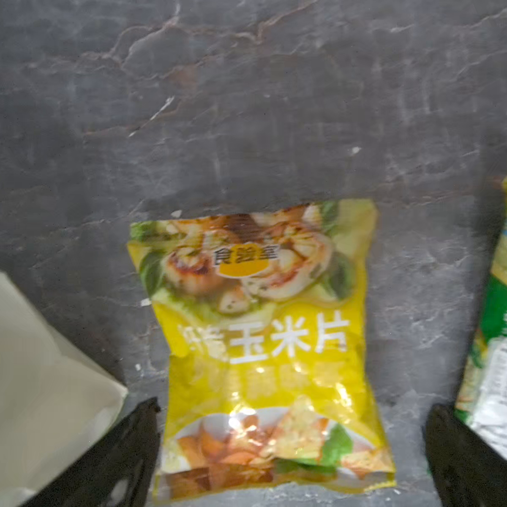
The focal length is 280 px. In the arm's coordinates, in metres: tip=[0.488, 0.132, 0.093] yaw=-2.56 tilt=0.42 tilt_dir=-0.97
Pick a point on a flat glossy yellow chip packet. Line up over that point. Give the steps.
Flat glossy yellow chip packet: pixel (270, 342)
Going straight down, the gripper lands at: (291, 369)
Gap right in the picture ~ -0.010 m
Gap up in the picture ~ 0.011 m
Picture right, in the arm's axes = (cos(yaw), sin(yaw)) = (cos(-2.56), sin(-2.56)) = (-0.836, -0.549)
Picture up, in the arm's axes = (-sin(yaw), cos(yaw)) = (0.549, -0.836)
Move = gap right * picture right + gap up * picture up = -0.010 * (-0.836, -0.549) + 0.011 * (0.549, -0.836) = (0.014, -0.004) m
Goal = tip + move = (0.488, 0.132) + (0.014, -0.004) = (0.502, 0.128) m
Length of the move = sqrt(0.014**2 + (-0.004)**2) = 0.015 m
Lined up to begin with (within 0.02 m)? 0.015 < 0.02, so yes
